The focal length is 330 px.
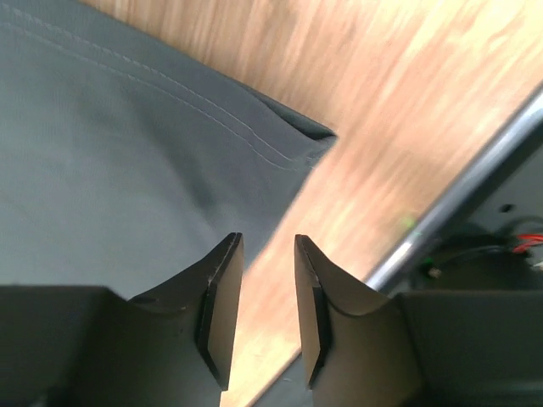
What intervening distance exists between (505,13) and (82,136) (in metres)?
0.18

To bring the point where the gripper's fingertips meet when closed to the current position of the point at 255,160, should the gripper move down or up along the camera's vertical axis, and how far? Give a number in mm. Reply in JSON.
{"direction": "up", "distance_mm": 38}

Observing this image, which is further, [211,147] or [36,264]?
[36,264]

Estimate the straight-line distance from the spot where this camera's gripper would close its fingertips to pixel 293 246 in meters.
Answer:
0.05

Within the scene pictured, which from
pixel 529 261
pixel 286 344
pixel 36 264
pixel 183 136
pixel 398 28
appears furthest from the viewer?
pixel 286 344

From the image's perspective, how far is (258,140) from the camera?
15.1 centimetres

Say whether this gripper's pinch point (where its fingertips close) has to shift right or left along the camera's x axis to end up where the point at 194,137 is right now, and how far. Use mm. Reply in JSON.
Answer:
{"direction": "left", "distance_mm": 32}

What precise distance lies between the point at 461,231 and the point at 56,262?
0.23m

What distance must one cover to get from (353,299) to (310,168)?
0.305ft

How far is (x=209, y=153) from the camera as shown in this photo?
0.15m

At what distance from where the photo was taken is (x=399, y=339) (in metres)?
0.04

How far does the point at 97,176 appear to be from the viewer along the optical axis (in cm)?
16.1

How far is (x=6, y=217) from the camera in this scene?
0.17m

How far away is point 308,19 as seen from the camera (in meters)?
0.12

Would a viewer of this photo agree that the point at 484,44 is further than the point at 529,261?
No

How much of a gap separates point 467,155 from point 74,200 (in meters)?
0.20

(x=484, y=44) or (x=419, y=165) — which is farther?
(x=419, y=165)

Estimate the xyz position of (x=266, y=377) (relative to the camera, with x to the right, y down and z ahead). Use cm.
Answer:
(-0.6, 16.4, 31.0)

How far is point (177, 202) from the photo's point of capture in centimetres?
17.2

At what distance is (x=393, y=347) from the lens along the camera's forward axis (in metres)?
0.04

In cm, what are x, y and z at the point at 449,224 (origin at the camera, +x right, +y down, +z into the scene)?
(9.9, 1.2, 18.5)

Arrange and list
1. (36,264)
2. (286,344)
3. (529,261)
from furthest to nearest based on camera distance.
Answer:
(286,344) > (36,264) > (529,261)

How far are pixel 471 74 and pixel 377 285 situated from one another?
140mm

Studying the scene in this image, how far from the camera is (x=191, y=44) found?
125 mm

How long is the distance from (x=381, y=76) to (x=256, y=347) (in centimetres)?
22.7

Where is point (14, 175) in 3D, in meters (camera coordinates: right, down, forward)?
(-0.124, -0.013, 0.158)

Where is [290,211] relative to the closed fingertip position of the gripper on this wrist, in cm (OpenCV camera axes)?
(1.2, -1.3, 3.0)
